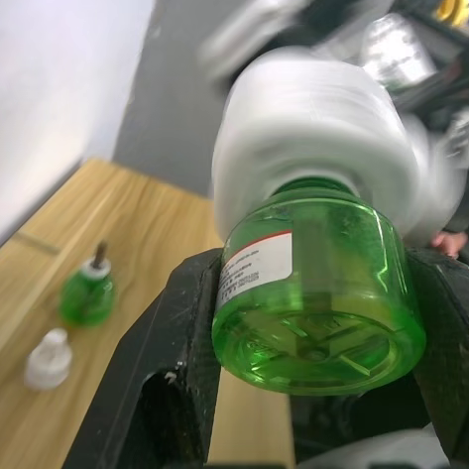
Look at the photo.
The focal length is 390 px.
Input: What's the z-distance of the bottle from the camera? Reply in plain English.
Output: The bottle sits about 6.4 centimetres away.
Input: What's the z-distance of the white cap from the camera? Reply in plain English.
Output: The white cap sits about 26.1 centimetres away.
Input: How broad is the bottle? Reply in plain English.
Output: Best guess: 3.7 centimetres.
